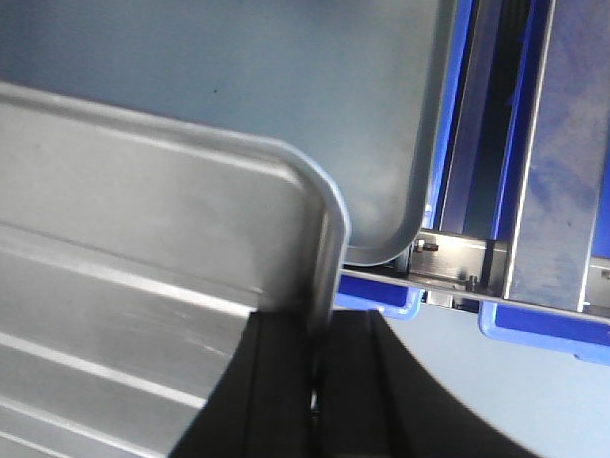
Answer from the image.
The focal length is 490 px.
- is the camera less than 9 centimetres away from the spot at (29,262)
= No.
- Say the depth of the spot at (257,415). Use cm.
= 7.7
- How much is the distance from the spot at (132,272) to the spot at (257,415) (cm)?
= 8.8
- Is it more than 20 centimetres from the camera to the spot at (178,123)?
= No.
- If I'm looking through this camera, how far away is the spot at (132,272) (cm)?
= 15.1
